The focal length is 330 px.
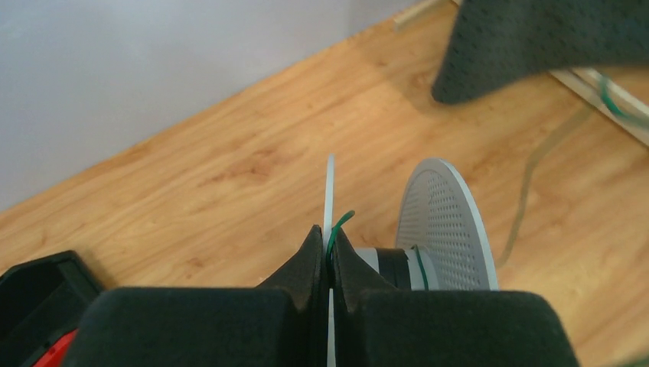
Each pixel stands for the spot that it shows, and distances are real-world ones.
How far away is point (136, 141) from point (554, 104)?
685mm

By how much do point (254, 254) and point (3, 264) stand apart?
380 millimetres

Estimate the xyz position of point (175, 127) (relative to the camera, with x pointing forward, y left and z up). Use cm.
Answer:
(55.7, 26.2, 10.1)

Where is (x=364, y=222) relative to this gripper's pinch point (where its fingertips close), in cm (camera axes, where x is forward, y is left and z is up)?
(32.3, -5.0, -3.2)

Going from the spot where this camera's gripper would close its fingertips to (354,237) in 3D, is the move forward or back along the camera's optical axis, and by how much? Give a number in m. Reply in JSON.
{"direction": "forward", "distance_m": 0.316}

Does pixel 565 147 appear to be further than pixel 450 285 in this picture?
Yes

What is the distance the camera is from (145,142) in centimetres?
54.9

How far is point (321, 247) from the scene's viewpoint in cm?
11.2

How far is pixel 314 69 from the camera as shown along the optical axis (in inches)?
22.89

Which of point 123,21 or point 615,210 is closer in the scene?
point 123,21

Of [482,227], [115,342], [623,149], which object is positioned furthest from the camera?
[623,149]

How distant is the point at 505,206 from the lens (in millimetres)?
466

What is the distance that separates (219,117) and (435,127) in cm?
35.8

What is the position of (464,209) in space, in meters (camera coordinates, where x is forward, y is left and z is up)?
(0.146, -0.060, -0.010)

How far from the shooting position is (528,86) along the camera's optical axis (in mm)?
537

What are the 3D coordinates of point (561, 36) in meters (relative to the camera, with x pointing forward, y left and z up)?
(0.424, -0.300, 0.196)

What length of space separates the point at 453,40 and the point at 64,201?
620mm

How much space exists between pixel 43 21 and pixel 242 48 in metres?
0.238

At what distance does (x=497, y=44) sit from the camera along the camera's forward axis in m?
0.407

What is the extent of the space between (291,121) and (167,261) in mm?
283

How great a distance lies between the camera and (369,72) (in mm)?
571

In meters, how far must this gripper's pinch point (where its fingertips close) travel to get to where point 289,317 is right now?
0.109

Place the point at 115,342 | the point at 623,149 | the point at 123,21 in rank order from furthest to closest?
1. the point at 623,149
2. the point at 123,21
3. the point at 115,342

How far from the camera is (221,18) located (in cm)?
45.2

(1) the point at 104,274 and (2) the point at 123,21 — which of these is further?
(1) the point at 104,274

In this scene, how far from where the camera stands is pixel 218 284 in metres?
0.454

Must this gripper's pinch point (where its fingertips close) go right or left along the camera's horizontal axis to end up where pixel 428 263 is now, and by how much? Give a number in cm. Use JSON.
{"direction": "right", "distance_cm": 5.4}
